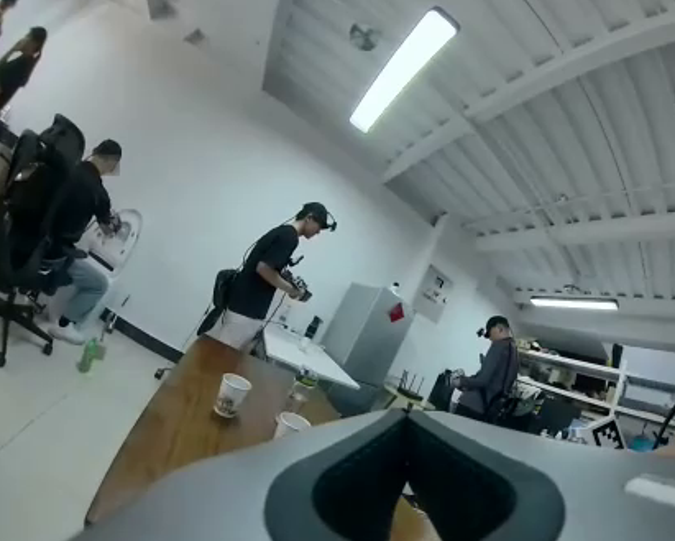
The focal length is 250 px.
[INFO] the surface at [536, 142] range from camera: 4.5 feet
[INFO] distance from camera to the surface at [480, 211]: 8.3 feet
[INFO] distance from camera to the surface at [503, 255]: 9.8 feet
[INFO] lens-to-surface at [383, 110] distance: 5.3 feet
